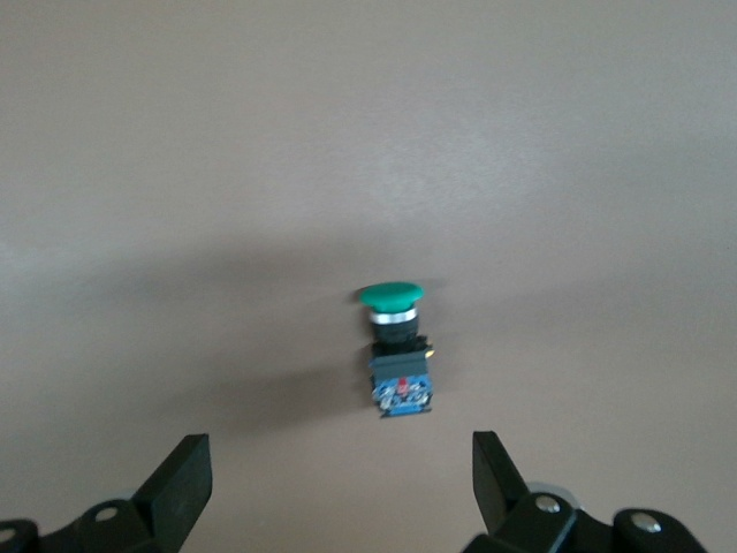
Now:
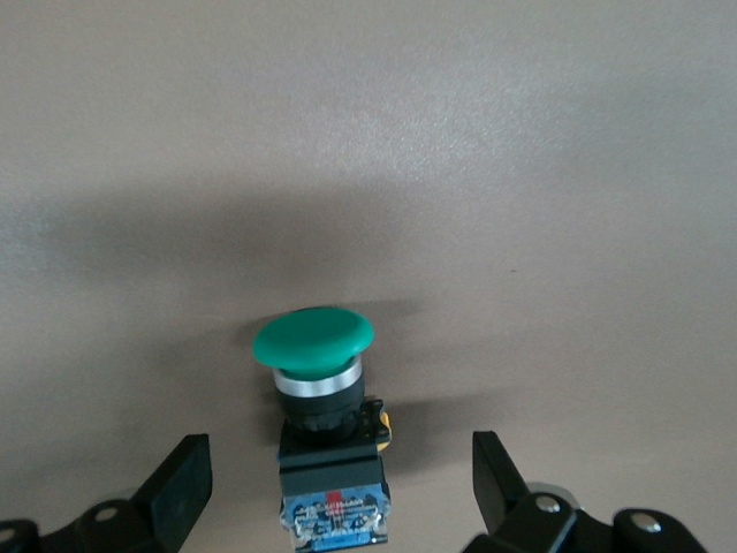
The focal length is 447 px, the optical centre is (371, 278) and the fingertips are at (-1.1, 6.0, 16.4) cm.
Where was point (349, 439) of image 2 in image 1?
[410, 350]
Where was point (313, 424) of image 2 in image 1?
[391, 339]
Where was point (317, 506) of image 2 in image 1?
[393, 387]
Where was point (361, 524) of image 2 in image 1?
[417, 399]
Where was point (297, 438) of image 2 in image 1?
[383, 347]
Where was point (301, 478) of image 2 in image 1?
[385, 370]
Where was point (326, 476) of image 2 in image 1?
[398, 369]
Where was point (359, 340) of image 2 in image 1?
[415, 294]
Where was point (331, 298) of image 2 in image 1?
[397, 278]
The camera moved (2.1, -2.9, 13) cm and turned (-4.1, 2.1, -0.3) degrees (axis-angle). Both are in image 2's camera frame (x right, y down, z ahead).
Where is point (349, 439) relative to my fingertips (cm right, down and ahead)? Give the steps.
Match in image 1: (410, 350)
Lens distortion: small
Corrected for the turn = (410, 350) rotated by (4.1, -2.1, 0.3) degrees = (393, 318)
Parallax in y = 318 - 439 = -121 px
Pixels from centre = 318 - 278 = 40 px
Depth = (focal length * move down - pixels from centre * move ahead) / parallax = (447 * (-2.9) - 40 * 13) / (-121) = (-1296.3 - 520) / (-121) = -1816.3 / (-121) = 15.0 cm
Right of the camera = (x - centre x) * depth / focal length = (349 - 371) * 15.0 / 447 = -0.7 cm
Down from the camera = (y - centre y) * depth / focal length = (439 - 278) * 15.0 / 447 = 5.4 cm
From the fingertips = (right, down, depth) - fingertips = (-0.7, 5.4, 15.0) - (-1.1, 6.0, 16.4) = (0.4, -0.6, -1.4) cm
Between the fingers? yes
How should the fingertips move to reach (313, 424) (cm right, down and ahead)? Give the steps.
Match in image 1: (391, 339)
Lens distortion: small
Corrected for the turn = (391, 339) rotated by (4.1, -2.1, 0.3) degrees = (374, 307)
Parallax in y = 307 - 424 = -117 px
Pixels from centre = 307 - 278 = 29 px
Depth = (focal length * move down - pixels from centre * move ahead) / parallax = (447 * (-2.9) - 29 * 13) / (-117) = (-1296.3 - 377) / (-117) = -1673.3 / (-117) = 14.3 cm
Right of the camera = (x - centre x) * depth / focal length = (313 - 371) * 14.3 / 447 = -1.9 cm
Down from the camera = (y - centre y) * depth / focal length = (424 - 278) * 14.3 / 447 = 4.7 cm
From the fingertips = (right, down, depth) - fingertips = (-1.9, 4.7, 14.3) - (-1.1, 6.0, 16.4) = (-0.8, -1.3, -2.1) cm
Between the fingers? maybe
